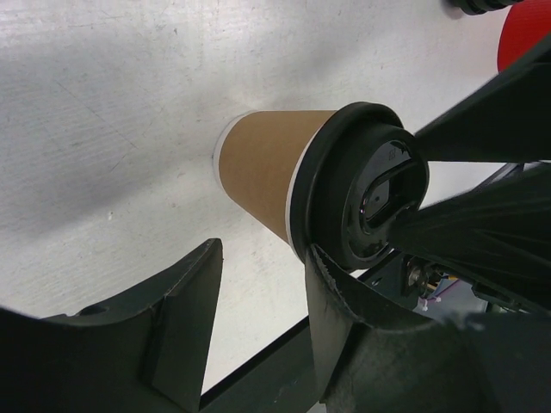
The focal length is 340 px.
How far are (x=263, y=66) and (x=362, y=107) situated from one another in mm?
100

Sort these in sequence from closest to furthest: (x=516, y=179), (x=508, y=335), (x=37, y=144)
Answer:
(x=508, y=335) < (x=516, y=179) < (x=37, y=144)

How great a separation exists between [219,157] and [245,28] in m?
0.081

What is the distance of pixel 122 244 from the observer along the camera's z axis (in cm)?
20.1

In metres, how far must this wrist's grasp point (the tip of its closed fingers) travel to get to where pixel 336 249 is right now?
0.032

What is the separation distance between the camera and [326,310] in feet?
0.288

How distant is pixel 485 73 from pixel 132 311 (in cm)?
51.7

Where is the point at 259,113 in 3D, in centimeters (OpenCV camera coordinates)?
(-0.9, -6.3, 21.8)

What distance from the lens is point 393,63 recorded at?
311 millimetres

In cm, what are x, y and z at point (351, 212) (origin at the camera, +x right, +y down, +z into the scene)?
(3.3, 0.1, 14.2)

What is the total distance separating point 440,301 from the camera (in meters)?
0.583

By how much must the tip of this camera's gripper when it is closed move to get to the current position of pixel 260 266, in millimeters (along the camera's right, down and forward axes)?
(-6, 29, 132)

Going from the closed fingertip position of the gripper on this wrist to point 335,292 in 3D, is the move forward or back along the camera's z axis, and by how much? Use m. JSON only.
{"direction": "back", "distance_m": 0.060}

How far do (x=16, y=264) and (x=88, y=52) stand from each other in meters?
0.111

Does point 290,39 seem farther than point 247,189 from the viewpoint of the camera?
Yes

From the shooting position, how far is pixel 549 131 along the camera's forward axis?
0.151 meters

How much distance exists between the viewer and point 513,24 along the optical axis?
0.424m

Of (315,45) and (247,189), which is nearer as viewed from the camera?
(247,189)

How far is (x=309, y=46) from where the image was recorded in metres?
0.243

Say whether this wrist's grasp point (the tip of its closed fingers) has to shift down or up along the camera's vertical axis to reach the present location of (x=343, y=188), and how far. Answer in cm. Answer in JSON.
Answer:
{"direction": "up", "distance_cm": 2.6}

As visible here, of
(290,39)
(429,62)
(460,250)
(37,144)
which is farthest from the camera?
(429,62)

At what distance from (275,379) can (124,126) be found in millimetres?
288

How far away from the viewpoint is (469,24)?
1.233ft

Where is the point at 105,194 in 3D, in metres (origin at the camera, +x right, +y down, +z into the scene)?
(-0.093, -0.009, 0.185)

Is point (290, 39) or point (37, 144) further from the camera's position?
point (290, 39)

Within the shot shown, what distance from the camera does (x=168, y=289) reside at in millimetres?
90

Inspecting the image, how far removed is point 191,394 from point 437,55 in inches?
15.30
